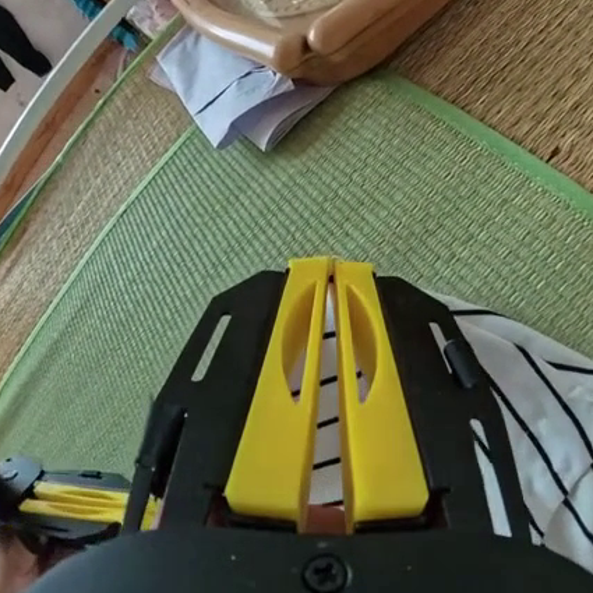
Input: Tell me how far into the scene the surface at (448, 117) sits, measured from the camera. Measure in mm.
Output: 300 mm or so.
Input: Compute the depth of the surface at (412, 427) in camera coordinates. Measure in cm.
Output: Somewhere near 7.2 cm.
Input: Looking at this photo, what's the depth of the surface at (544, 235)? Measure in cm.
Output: About 24.5 cm.
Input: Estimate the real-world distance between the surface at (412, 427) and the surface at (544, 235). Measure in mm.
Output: Best guess: 243 mm.
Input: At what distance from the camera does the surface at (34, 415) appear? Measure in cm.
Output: That's 51.6 cm.
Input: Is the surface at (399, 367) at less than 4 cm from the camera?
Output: No.
